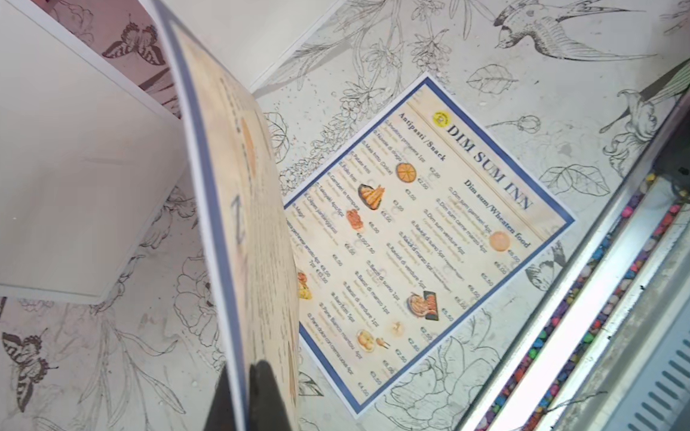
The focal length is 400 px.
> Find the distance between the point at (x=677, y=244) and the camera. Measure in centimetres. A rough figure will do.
The point at (x=677, y=244) sits about 48 cm away.
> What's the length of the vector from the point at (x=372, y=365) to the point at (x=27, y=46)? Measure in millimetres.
roughly 429 mm
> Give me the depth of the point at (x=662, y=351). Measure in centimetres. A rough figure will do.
47 cm, roughly.
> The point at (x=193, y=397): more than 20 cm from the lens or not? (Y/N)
Y.
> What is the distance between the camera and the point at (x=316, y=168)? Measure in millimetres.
That's 479 mm.
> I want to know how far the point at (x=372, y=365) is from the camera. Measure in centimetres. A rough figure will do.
Estimated at 47 cm.
